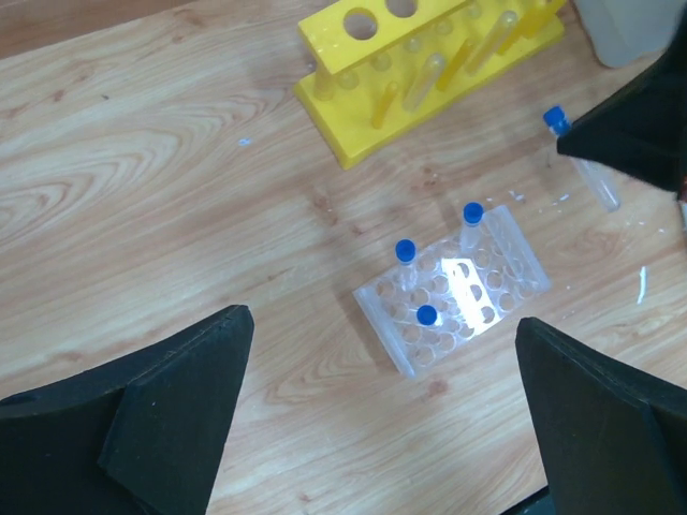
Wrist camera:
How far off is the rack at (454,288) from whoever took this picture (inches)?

It's about 14.0in away.

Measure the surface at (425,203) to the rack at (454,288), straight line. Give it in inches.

My estimate is 2.9in.

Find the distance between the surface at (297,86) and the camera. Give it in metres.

The camera is 0.366m from the surface at (297,86).

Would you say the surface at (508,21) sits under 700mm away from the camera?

yes

